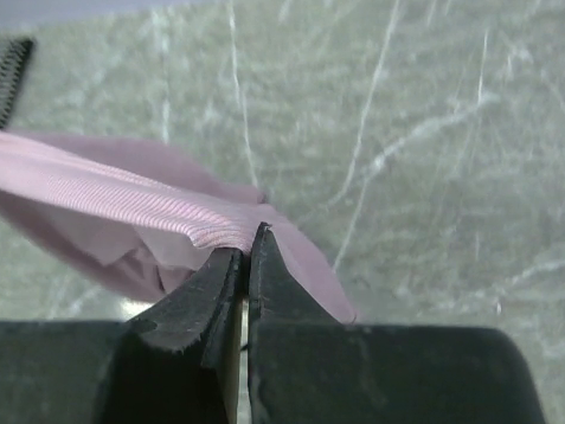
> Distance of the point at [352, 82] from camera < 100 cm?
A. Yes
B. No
A
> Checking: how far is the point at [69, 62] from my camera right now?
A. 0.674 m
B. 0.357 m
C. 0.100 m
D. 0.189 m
A
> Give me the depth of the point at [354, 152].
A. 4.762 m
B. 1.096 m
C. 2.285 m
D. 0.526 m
D
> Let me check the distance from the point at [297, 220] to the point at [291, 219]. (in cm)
0.7 cm.
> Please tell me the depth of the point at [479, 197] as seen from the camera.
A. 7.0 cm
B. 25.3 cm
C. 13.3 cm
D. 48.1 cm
D
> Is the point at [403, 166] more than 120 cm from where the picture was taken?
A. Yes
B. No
B
